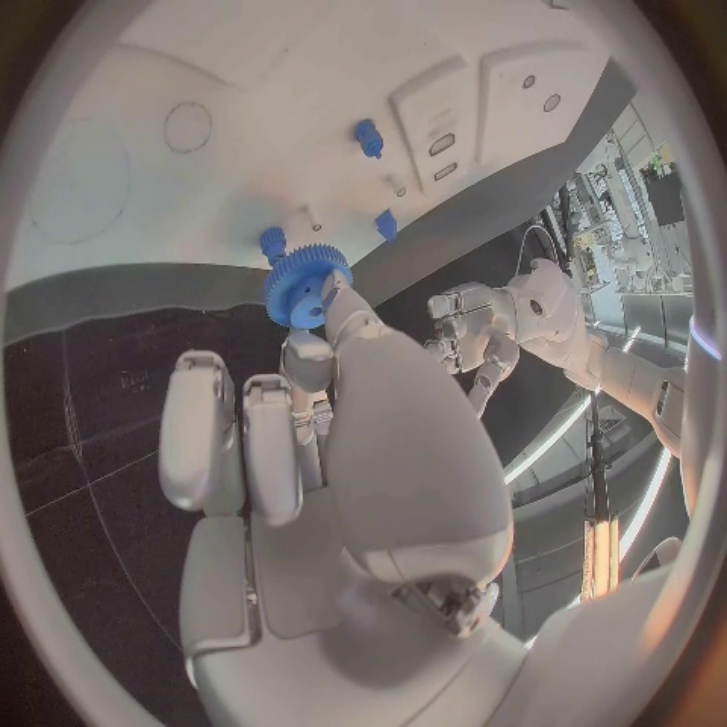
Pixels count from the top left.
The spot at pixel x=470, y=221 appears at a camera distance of 32 cm.
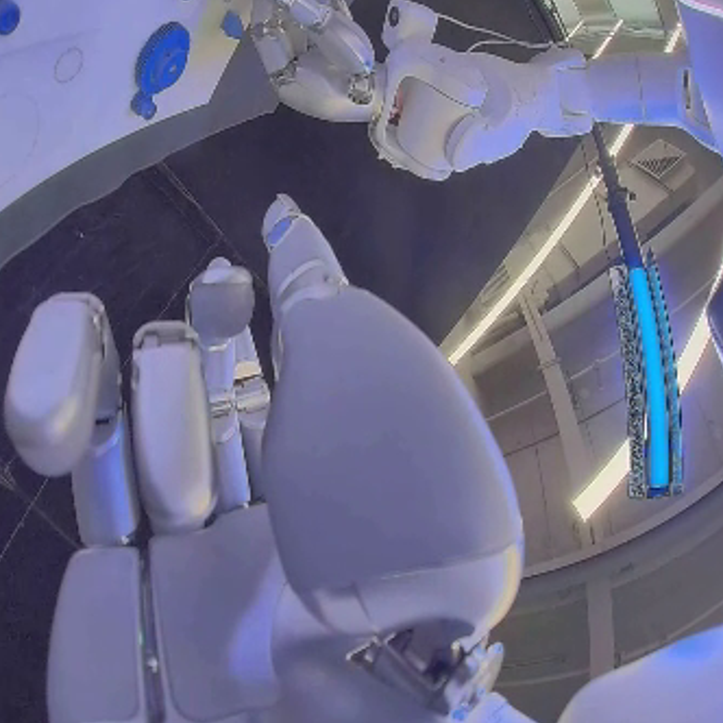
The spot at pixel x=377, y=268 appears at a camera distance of 121 cm.
